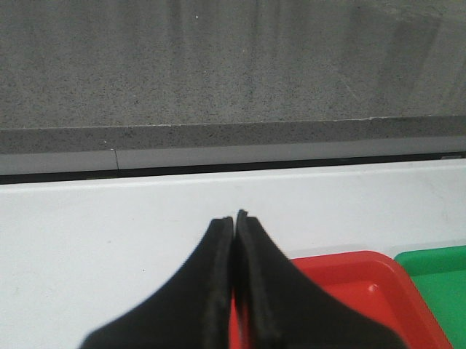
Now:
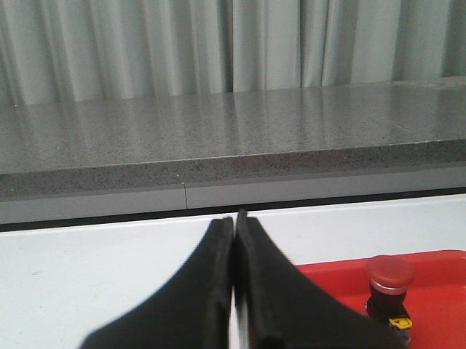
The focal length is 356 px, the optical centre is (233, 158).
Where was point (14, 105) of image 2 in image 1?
out of view
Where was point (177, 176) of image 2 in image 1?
[104, 142]
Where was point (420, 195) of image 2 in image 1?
[354, 162]
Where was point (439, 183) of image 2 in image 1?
[374, 152]
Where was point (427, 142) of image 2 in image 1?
[371, 118]
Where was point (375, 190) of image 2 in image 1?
[313, 156]
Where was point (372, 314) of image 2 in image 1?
hidden
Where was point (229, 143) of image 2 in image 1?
[167, 101]
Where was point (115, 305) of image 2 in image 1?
[39, 302]
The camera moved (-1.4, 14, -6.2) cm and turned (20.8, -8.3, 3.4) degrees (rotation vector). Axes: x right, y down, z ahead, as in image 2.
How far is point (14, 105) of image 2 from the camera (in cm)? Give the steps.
Match in image 1: out of view, so can't triangulate
Depth by eye ≈ 107.9 cm
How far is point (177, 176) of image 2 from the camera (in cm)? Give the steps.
Match in image 1: (104, 142)
Lens distortion: small
Without the rotation = (104, 142) rotated by (-20.8, 8.3, -3.4) degrees = (158, 280)
Disparity in y = 280 − 176 = 104 px
Pixels from centre = 280 − 158 = 122 px
Depth = (focal length × move down − pixels from centre × move ahead) ÷ disparity = (356 × 14 − 122 × (-6.2)) ÷ 104 = (4984 − (-756.4)) ÷ 104 = 5740.4 ÷ 104 = 55.2 cm
